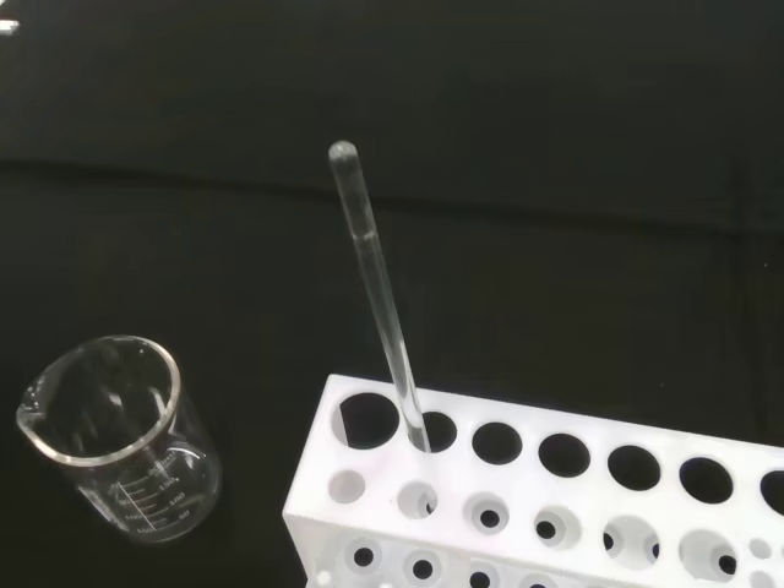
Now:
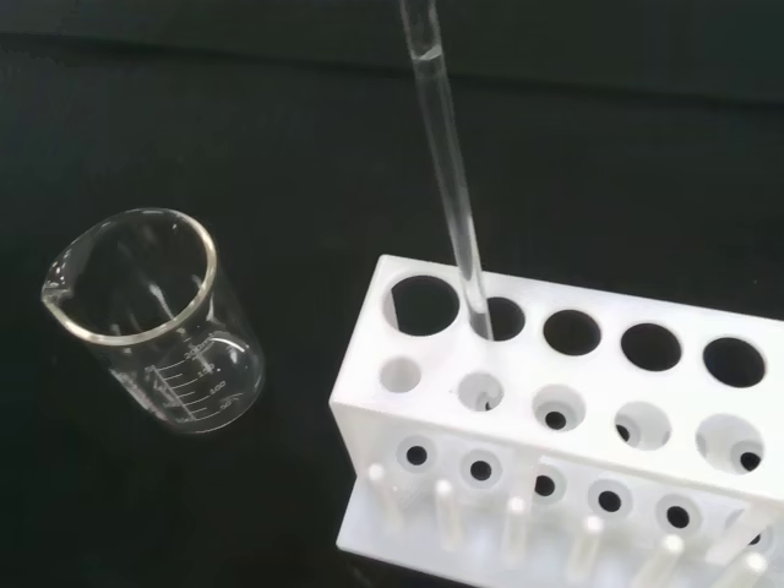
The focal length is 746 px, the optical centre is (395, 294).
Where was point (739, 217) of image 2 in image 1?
[646, 327]
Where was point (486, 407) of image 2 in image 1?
[427, 508]
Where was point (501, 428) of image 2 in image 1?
[435, 533]
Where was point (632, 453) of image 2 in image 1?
[548, 553]
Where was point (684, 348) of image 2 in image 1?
[590, 455]
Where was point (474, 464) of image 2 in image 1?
[417, 564]
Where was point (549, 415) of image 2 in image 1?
[484, 514]
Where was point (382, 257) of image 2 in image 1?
[331, 377]
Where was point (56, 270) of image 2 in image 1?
[31, 394]
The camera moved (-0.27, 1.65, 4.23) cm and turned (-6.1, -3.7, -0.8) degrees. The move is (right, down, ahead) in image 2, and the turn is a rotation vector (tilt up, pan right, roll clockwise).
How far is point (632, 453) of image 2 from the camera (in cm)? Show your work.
In image 1: (548, 553)
Lens distortion: small
Corrected for the turn = (548, 553) rotated by (6.1, 3.7, 0.8) degrees = (590, 472)
Disparity in x = 590 - 632 = -42 px
Pixels from centre = 590 - 395 = 195 px
Depth = (focal length × move right - pixels from centre × move ahead) / disparity = (746 × (-0.27) - 195 × 4.23) / (-42) = (-201.42 - 824.85) / (-42) = -1026.27 / (-42) = 24.4 cm
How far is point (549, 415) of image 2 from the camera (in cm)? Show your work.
In image 1: (484, 514)
Lens distortion: small
Corrected for the turn = (484, 514) rotated by (6.1, 3.7, 0.8) degrees = (528, 433)
Disparity in x = 528 - 549 = -21 px
Pixels from centre = 528 - 395 = 133 px
Depth = (focal length × move right - pixels from centre × move ahead) / disparity = (746 × (-0.27) - 133 × 4.23) / (-21) = (-201.42 - 562.59) / (-21) = -764.01 / (-21) = 36.4 cm
